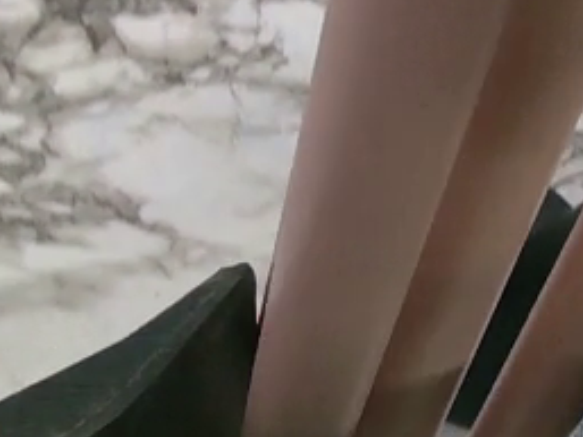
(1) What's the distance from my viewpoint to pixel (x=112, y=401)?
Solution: 96mm.
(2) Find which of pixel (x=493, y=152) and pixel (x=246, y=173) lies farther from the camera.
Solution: Pixel (x=246, y=173).
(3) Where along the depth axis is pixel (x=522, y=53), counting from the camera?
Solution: 79mm.
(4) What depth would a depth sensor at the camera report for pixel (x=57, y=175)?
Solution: 343mm.
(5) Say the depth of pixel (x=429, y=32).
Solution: 68mm.
